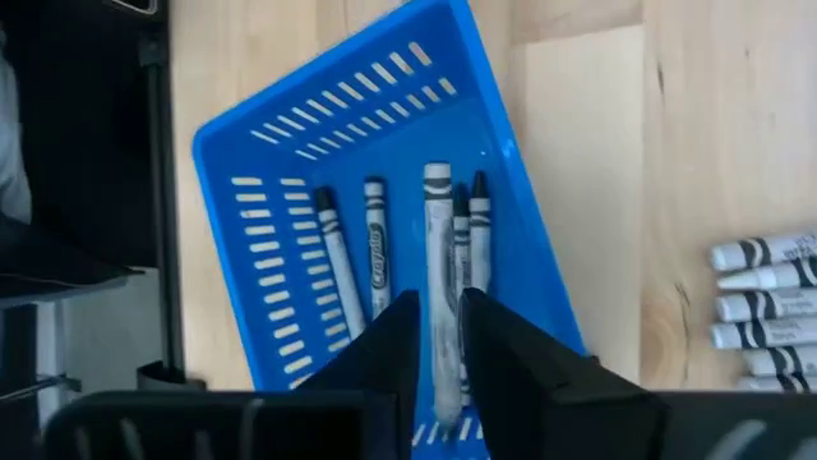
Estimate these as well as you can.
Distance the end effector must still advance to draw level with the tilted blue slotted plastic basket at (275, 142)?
Approx. 7.4 centimetres

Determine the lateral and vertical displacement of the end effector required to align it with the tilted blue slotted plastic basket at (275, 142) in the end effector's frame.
Left: 6.4 centimetres, up: 3.1 centimetres

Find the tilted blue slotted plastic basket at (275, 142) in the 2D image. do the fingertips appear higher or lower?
Lower

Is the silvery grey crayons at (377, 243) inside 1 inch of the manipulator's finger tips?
No

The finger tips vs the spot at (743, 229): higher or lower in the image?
Lower

